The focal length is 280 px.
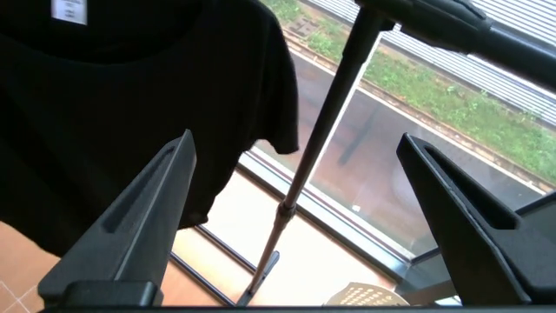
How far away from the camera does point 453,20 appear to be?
0.154 m

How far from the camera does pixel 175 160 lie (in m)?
0.130

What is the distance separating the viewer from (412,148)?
0.444 feet

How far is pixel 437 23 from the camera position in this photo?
0.518 ft
